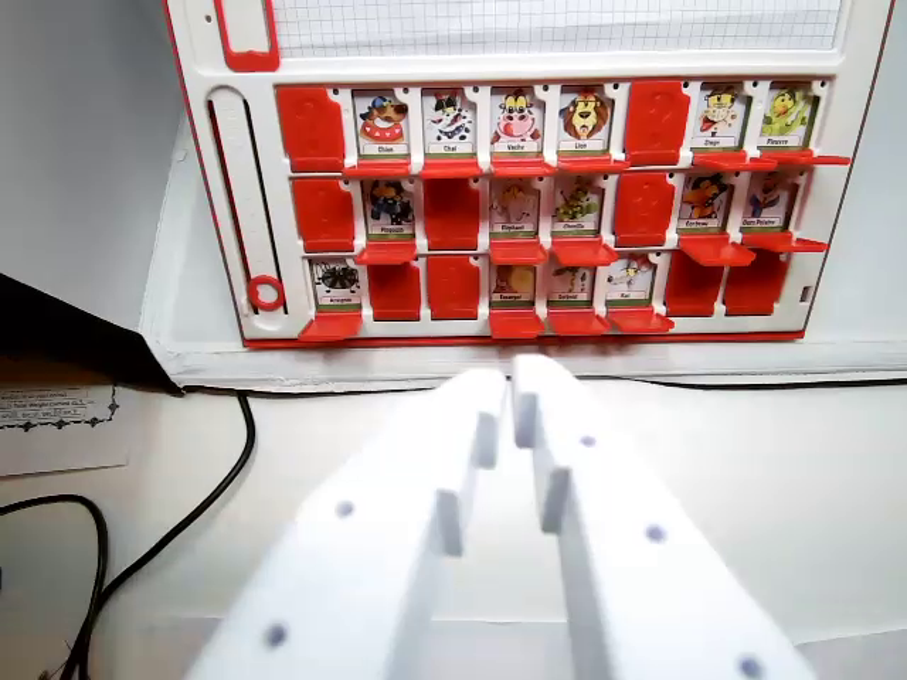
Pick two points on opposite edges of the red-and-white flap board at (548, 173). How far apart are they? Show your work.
True size ≈ 31.0 cm
Edges: (203, 173), (848, 173)
Size in the image = 848 - 203 = 645 px
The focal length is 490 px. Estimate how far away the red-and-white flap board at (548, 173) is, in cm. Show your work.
Depth = focal length × true size / size in the image = 490 × 31.0 / 645 = 23.6 cm
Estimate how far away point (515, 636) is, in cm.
24.2
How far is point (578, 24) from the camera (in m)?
0.213
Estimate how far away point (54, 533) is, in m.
0.256
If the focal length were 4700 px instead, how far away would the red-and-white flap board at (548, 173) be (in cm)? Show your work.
Depth = focal length × true size / size in the image = 4700 × 31.0 / 645 = 225.9 cm
